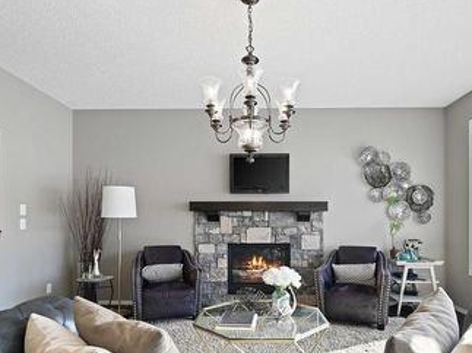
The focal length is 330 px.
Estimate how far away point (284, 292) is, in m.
2.43
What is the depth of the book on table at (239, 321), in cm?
228.8
